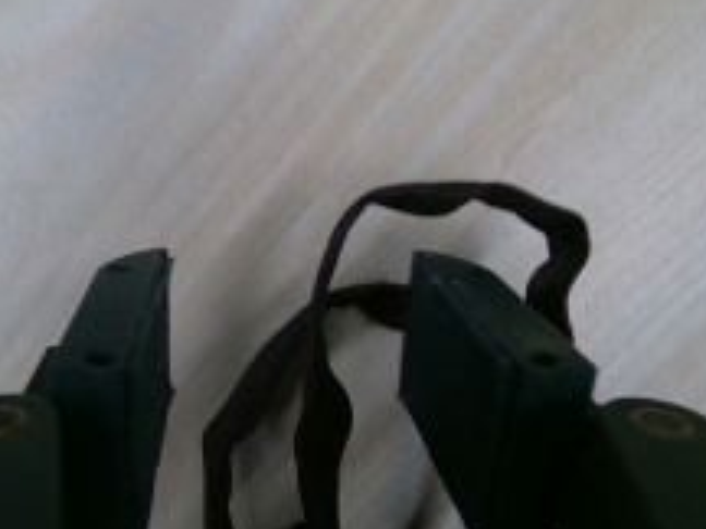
front-most of point x=478, y=80, point x=694, y=475: point x=694, y=475
point x=86, y=112 depth: 12.2cm
camera range to point x=374, y=390: 12.7cm
